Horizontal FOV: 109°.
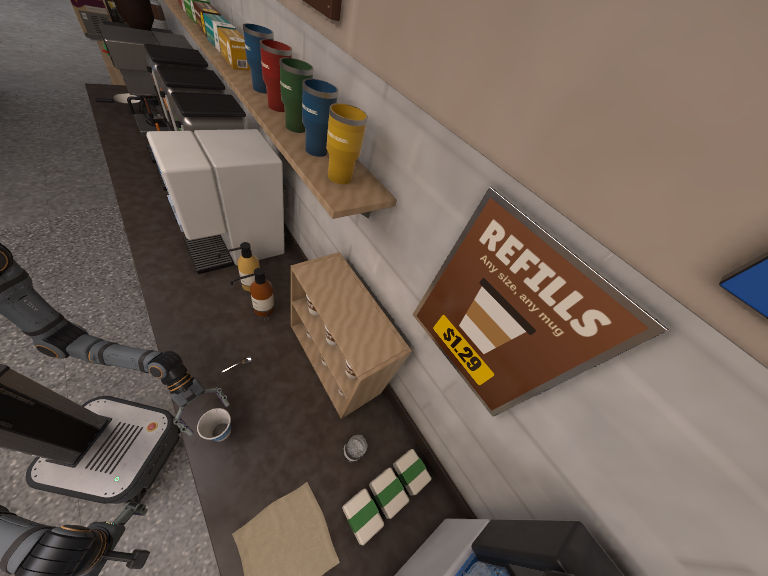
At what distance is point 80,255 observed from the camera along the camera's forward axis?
7.231 feet

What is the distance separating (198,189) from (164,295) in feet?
1.737

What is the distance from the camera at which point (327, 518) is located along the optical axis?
911mm

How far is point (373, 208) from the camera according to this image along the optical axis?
2.412ft

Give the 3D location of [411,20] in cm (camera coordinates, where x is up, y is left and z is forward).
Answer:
(54.7, -5.6, 56.6)

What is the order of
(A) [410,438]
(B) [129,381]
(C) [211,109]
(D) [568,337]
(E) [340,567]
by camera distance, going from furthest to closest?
1. (B) [129,381]
2. (C) [211,109]
3. (A) [410,438]
4. (E) [340,567]
5. (D) [568,337]

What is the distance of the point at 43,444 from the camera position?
3.671 ft

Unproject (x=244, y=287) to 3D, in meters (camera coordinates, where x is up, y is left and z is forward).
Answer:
(0.002, 0.677, 1.345)

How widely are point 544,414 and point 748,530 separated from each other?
27.9 centimetres

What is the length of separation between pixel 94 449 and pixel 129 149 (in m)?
1.746

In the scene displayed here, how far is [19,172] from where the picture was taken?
2.551m

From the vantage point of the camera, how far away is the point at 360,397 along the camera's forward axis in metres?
0.992

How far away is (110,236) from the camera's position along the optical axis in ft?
7.800

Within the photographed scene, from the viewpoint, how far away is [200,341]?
1.156 metres

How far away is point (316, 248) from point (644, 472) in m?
1.280

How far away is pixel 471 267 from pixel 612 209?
0.264 metres

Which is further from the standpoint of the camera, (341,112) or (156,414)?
(156,414)

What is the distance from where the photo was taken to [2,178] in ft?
8.086

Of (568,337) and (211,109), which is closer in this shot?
(568,337)

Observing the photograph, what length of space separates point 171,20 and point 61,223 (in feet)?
6.352

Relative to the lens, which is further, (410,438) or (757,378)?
(410,438)

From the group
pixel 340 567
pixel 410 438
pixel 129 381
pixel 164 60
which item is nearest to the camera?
pixel 340 567

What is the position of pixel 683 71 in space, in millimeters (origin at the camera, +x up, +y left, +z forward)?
(247, -341, 316)
